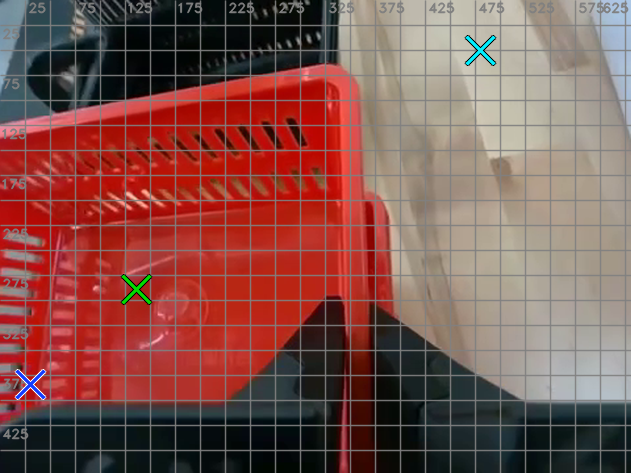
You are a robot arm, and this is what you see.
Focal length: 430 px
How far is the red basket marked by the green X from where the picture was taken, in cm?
16.5
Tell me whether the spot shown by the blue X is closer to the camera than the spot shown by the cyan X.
Yes
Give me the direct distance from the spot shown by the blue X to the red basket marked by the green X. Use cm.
5.3
